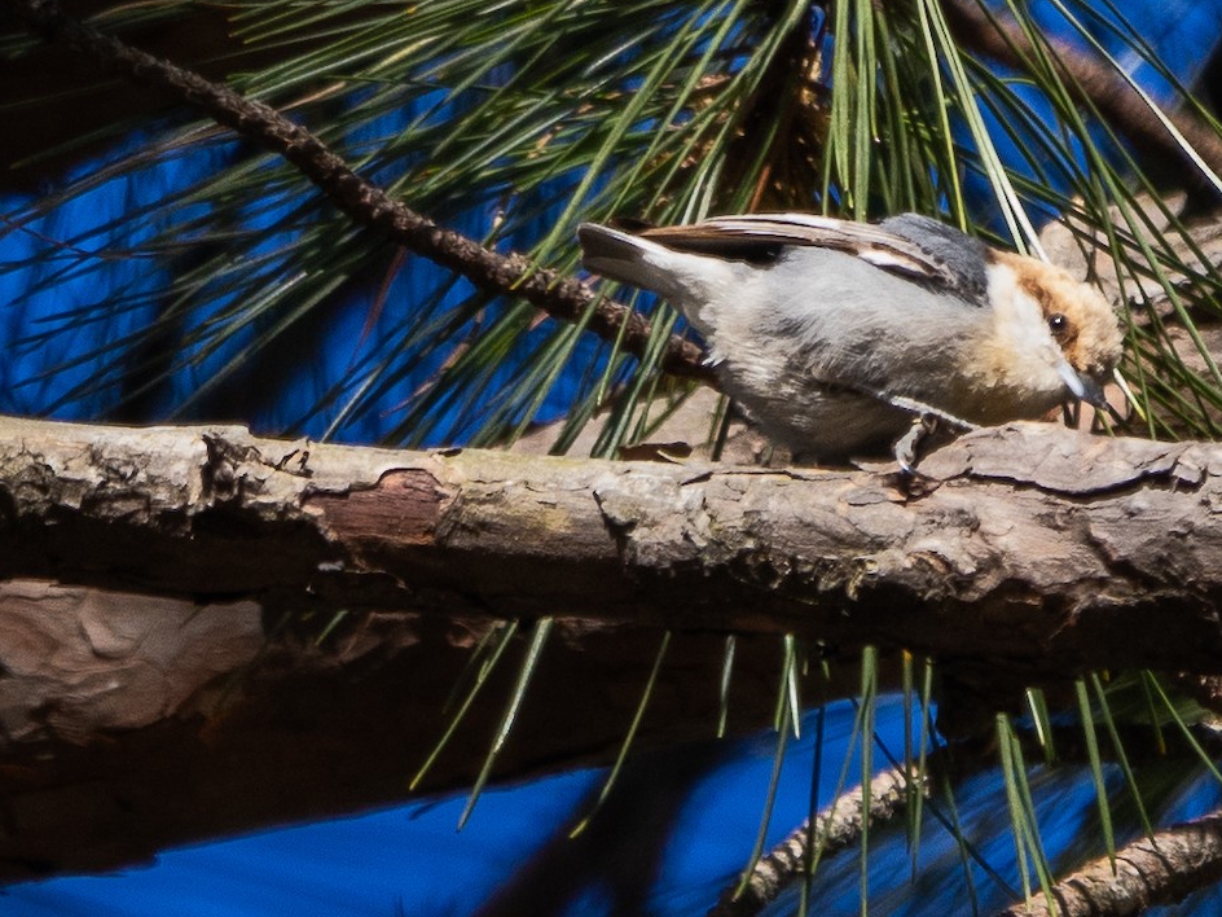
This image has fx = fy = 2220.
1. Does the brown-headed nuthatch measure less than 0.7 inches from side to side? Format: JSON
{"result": false}
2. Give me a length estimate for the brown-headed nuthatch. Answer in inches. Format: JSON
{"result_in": 3.7}
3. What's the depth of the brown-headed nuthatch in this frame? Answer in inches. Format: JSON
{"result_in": 15.3}
